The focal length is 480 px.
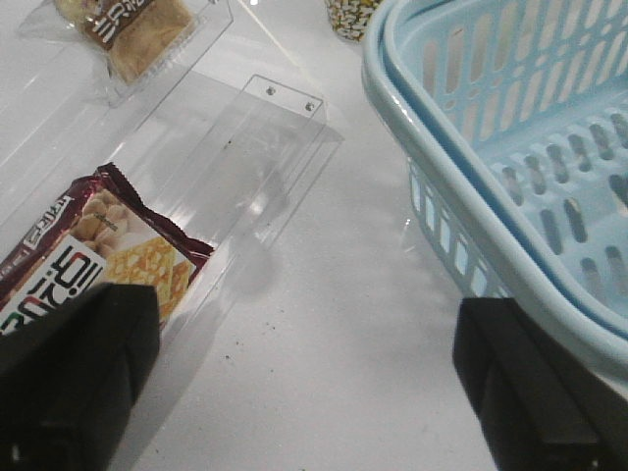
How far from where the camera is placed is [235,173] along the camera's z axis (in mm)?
450

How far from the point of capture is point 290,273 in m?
0.397

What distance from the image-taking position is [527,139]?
41.3 centimetres

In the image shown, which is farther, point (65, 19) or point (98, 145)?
point (98, 145)

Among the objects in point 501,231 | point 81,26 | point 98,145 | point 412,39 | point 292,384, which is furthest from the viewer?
point 98,145

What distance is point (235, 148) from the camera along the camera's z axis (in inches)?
18.24

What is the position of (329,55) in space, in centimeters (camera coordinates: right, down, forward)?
(1.5, -16.6, 50.5)

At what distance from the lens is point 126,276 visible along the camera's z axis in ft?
1.078

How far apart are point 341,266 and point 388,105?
0.614ft

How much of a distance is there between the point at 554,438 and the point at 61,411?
0.229 feet

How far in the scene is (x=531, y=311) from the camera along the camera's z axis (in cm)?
18.9

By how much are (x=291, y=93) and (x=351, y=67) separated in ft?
0.223

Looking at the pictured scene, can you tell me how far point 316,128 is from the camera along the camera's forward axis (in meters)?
0.463

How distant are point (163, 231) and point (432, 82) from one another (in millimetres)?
212

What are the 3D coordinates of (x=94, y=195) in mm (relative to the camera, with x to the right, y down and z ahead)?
(-137, -11, 301)

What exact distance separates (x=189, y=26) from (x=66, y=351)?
1.129 feet

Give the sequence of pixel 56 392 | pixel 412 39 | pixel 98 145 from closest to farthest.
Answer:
pixel 56 392 < pixel 412 39 < pixel 98 145

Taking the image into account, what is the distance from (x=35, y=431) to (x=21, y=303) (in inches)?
9.93

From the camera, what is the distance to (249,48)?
0.524m

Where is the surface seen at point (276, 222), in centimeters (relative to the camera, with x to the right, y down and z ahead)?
(-3.4, 0.8, 42.1)

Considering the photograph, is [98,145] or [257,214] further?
[98,145]

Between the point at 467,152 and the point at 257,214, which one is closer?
the point at 467,152

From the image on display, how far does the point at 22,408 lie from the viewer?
0.068m
